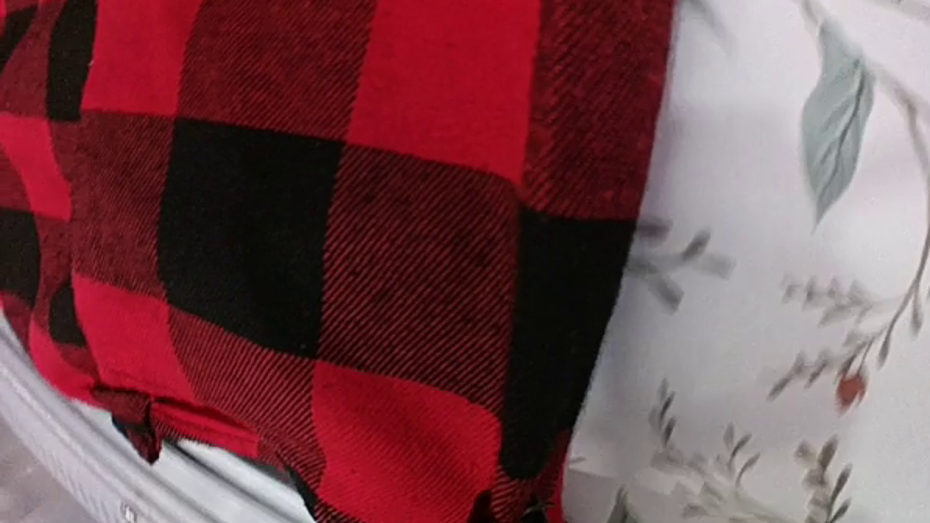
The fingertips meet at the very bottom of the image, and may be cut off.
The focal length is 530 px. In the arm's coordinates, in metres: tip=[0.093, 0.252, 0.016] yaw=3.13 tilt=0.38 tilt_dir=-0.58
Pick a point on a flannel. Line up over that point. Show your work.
Flannel: pixel (327, 115)
Going straight down, the gripper lands at: (525, 476)
Offset right in the picture ≈ -0.029 m
Offset up in the picture ≈ 0.074 m
Picture right, in the arm's axes = (cos(yaw), sin(yaw)) = (cos(3.13), sin(3.13)) = (-1.000, 0.012)
Picture up, in the arm's axes = (-sin(yaw), cos(yaw)) = (-0.012, -1.000)
Move = offset right × picture right + offset up × picture up = -0.029 × (-1.000, 0.012) + 0.074 × (-0.012, -1.000) = (0.028, -0.074) m
Target = tip + move = (0.093, 0.252) + (0.028, -0.074) = (0.121, 0.178) m
Distance to move = √(0.028² + (-0.074)²) = 0.079 m
Lined up before the move (within 0.02 m)? 0.079 ≥ 0.02, so no
